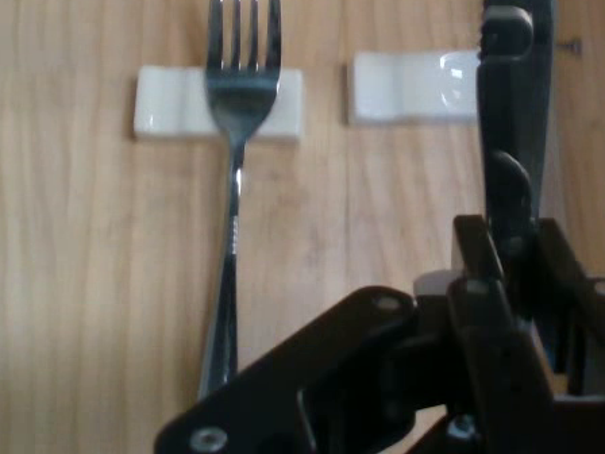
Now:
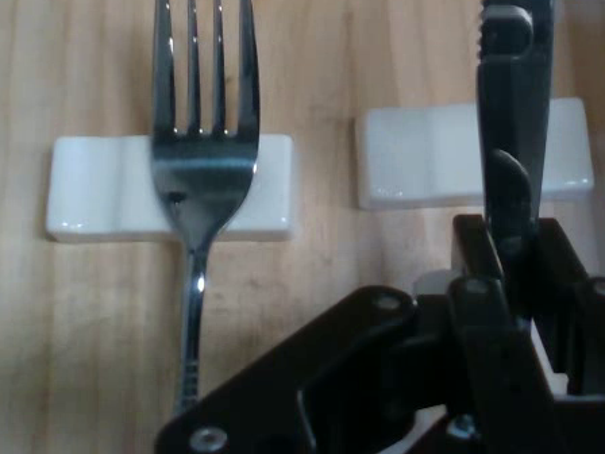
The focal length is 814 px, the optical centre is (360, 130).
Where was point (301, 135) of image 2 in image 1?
[309, 70]
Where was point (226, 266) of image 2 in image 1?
[255, 162]
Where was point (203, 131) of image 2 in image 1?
[241, 66]
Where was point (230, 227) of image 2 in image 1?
[258, 134]
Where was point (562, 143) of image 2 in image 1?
hidden
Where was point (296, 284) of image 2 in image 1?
[303, 175]
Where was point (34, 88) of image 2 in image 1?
[118, 35]
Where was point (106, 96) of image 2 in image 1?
[169, 42]
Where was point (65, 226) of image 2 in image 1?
[145, 129]
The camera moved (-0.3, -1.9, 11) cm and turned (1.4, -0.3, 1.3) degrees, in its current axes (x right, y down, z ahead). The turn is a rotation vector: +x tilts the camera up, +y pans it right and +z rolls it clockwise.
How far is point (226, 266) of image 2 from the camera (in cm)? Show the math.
In image 1: (255, 162)
Lens distortion: small
Without the rotation = (255, 162) rotated by (-1.4, 0.3, -1.3) degrees = (260, 184)
Parallax in y = 184 − 266 = -82 px
Pixels from centre = 184 − 130 = 54 px
Depth = (focal length × move down − pixels from centre × move ahead) ÷ parallax = (814 × (-1.9) − 54 × 11) ÷ (-82) = (-1546.6 − 594) ÷ (-82) = -2140.6 ÷ (-82) = 26.1 cm
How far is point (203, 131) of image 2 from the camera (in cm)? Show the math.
In image 1: (241, 66)
Lens distortion: small
Without the rotation = (241, 66) rotated by (-1.4, 0.3, -1.3) degrees = (244, 89)
Parallax in y = 89 − 131 = -42 px
Pixels from centre = 89 − 130 = -41 px
Depth = (focal length × move down − pixels from centre × move ahead) ÷ parallax = (814 × (-1.9) − (-41) × 11) ÷ (-42) = (-1546.6 − (-451)) ÷ (-42) = -1095.6 ÷ (-42) = 26.1 cm
